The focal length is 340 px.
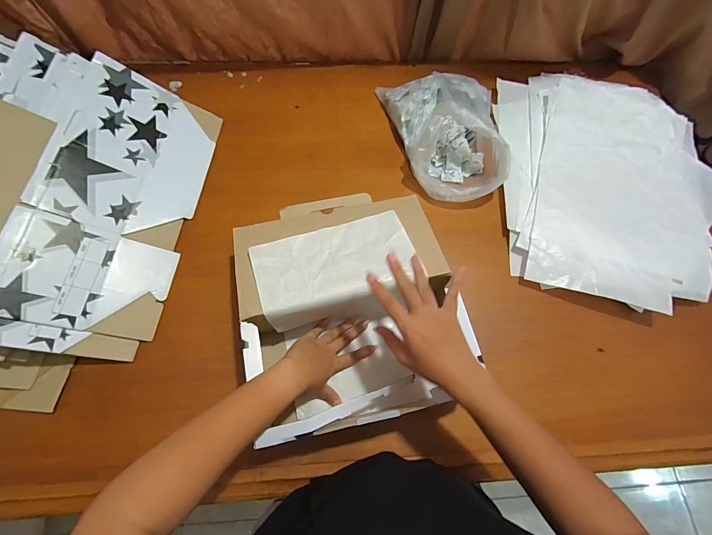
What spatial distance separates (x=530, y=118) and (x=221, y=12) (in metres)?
0.58

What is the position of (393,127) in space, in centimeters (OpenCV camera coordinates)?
(7.1, -26.4, 65.0)

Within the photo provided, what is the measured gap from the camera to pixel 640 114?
642 millimetres

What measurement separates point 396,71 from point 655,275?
586 millimetres

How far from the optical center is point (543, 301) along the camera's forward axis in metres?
0.54

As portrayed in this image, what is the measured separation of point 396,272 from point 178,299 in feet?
1.16

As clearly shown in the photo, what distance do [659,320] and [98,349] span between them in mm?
829

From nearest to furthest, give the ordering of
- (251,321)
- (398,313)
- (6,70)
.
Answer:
(398,313), (251,321), (6,70)

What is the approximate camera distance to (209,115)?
62.6cm

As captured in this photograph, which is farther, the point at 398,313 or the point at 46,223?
the point at 46,223

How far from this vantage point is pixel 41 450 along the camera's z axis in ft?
1.48

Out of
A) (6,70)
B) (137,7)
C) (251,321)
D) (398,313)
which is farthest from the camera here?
(137,7)

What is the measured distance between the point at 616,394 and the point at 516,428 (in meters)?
0.30

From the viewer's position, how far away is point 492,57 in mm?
715

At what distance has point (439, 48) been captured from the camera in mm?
704

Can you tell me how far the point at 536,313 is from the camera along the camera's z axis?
541mm

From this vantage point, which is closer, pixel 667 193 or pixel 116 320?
pixel 116 320

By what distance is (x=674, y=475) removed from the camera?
113.3 centimetres

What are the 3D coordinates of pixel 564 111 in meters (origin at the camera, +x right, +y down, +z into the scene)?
(0.388, -0.289, 0.639)

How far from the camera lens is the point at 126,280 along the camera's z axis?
50.6cm

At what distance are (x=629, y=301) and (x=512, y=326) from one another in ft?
0.55

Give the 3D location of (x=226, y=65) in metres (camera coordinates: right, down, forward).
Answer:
(-0.271, -0.423, 0.720)
